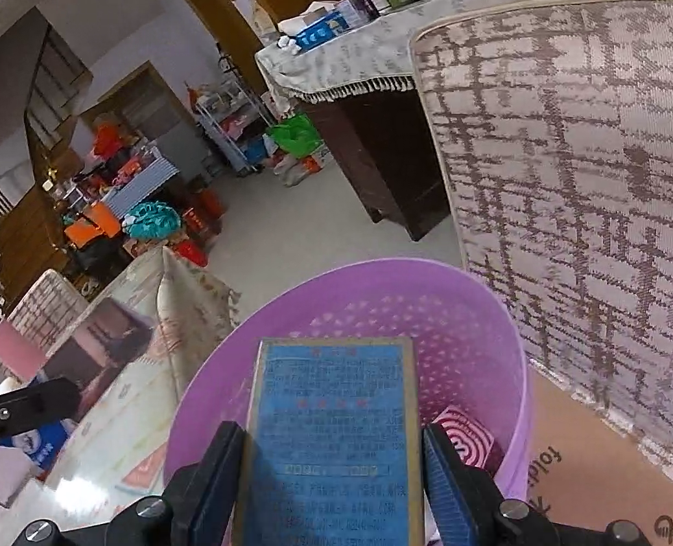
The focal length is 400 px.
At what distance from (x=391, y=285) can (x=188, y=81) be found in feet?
16.61

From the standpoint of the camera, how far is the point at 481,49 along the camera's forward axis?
0.31m

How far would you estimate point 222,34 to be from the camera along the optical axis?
3266 millimetres

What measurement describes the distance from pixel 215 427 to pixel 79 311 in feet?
3.28

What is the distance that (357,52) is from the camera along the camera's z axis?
3.210 feet

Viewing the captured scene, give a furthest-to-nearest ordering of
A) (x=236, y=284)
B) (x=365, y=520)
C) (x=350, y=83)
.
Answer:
(x=236, y=284) → (x=350, y=83) → (x=365, y=520)

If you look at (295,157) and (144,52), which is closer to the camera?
(295,157)

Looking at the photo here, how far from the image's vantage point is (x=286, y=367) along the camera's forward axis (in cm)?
12.3

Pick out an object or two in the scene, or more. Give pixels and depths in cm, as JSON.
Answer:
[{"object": "purple bin", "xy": [337, 277], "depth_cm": 27.4}, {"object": "grid-patterned cushion", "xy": [628, 204], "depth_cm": 25.4}, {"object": "pink-and-white patterned packet", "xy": [466, 437], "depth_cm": 28.4}]

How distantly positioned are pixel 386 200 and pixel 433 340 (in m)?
1.41

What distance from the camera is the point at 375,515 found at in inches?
3.46

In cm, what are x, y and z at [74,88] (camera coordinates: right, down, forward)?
(-316.2, -241.9, 376.5)

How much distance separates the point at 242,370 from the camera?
10.74 inches

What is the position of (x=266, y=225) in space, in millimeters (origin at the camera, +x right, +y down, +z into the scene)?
(-478, -337, 2720)

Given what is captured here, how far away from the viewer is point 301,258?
2.08m

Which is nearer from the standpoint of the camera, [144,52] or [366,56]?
[366,56]

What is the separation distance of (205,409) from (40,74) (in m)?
5.51

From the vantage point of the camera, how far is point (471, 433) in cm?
28.7
